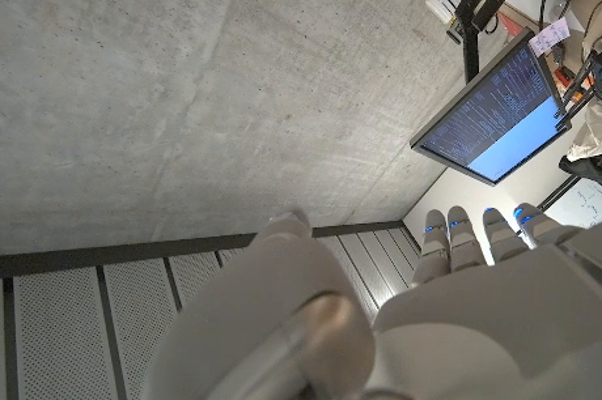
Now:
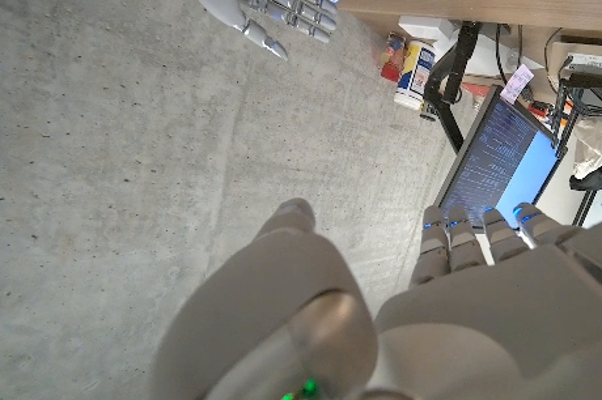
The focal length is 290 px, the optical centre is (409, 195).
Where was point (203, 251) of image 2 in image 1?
[191, 81]
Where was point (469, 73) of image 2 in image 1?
[510, 5]
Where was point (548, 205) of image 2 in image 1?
[530, 175]
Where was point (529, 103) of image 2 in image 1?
[557, 66]
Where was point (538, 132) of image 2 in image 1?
[550, 97]
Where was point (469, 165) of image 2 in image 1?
[472, 101]
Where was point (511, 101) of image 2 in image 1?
[537, 53]
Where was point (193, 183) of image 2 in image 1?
[192, 4]
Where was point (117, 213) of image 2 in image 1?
[105, 2]
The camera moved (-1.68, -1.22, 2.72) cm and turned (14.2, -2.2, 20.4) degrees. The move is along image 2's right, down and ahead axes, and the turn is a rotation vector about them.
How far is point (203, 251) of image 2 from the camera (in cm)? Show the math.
Same point in image 1: (191, 81)
Lens distortion: small, but non-square pixels can throw off triangulation
Depth by eye ≈ 94.5 cm
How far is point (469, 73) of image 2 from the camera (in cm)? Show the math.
Same point in image 1: (510, 5)
Lens distortion: small, but non-square pixels can throw off triangulation
Depth by eye ≈ 120.3 cm
